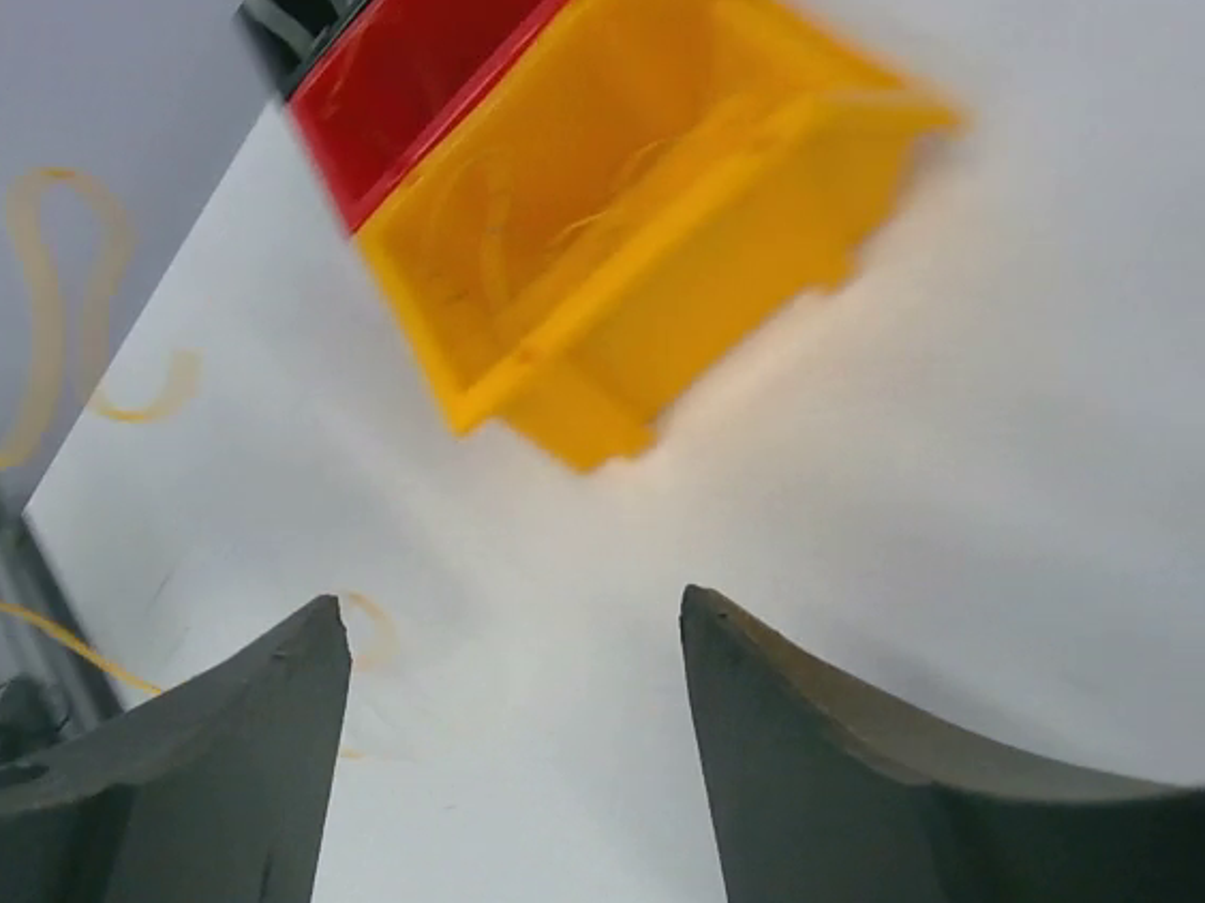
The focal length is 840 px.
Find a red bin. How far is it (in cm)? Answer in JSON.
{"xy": [422, 56], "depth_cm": 39.8}
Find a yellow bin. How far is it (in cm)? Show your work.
Pixel: (683, 159)
Edge pixels: (501, 84), (758, 319)
Apparent span = √((758 − 501)² + (319 − 84)²) = 348 px
Real span ≈ 12.9 cm
Depth = focal length × real span ÷ apparent span = 840 × 12.9 ÷ 348 = 31.1 cm
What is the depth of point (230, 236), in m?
0.560
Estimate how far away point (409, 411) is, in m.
0.397
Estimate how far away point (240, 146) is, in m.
0.656
